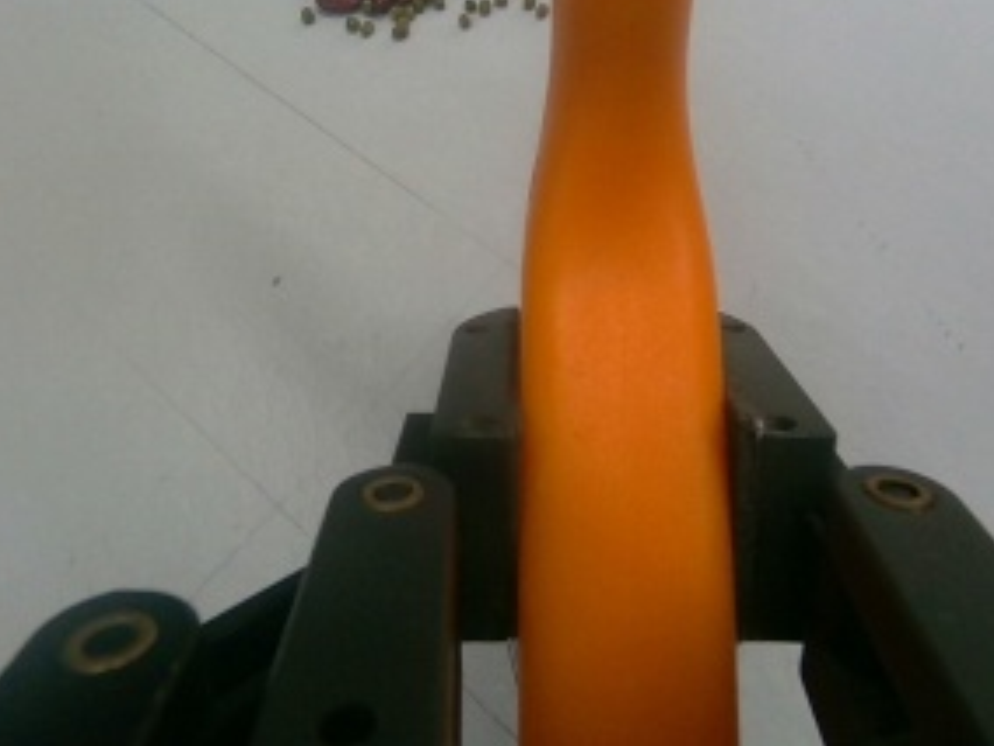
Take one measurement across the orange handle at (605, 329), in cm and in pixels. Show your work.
Physical size ≈ 2.2 cm
Edge pixels: (521, 332), (717, 326)
Size in pixels = √((717 - 521)² + (332 - 326)²) = 196 px
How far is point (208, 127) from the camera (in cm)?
25.2
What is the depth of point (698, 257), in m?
0.088
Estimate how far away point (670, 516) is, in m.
0.075
